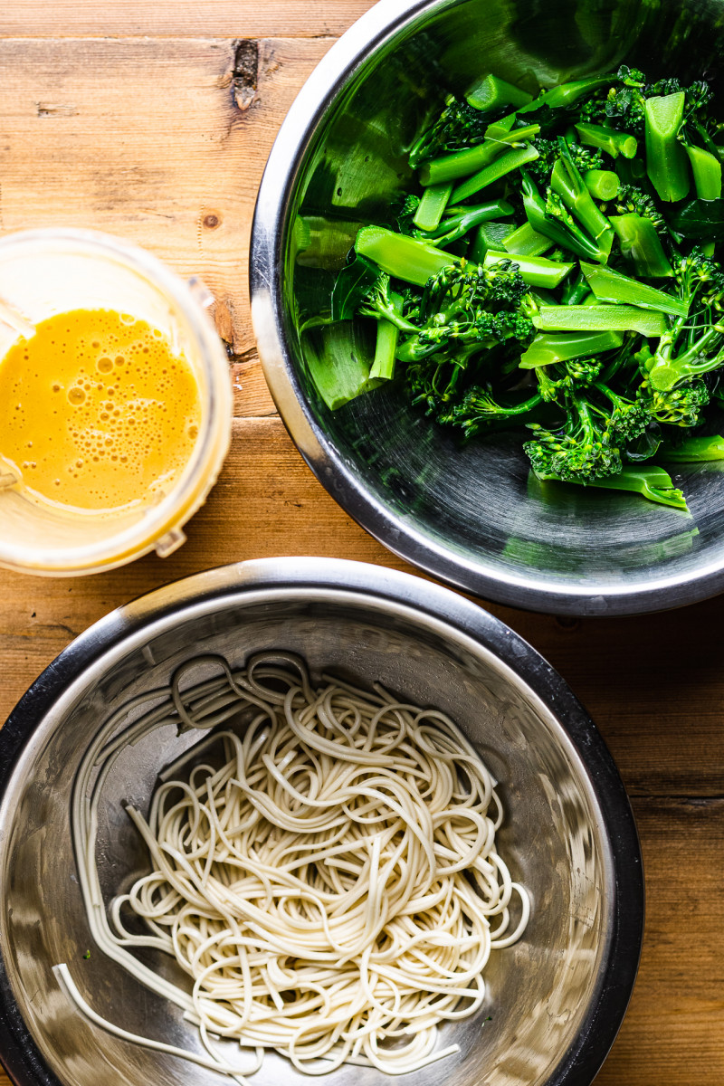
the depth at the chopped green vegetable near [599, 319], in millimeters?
375 millimeters.
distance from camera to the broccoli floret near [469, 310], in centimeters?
37 centimeters.
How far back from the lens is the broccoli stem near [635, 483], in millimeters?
386 millimeters.
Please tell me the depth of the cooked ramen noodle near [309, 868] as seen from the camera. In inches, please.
17 inches.
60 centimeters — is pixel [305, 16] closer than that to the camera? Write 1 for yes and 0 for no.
1
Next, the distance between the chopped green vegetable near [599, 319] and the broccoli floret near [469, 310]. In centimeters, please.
5 centimeters.
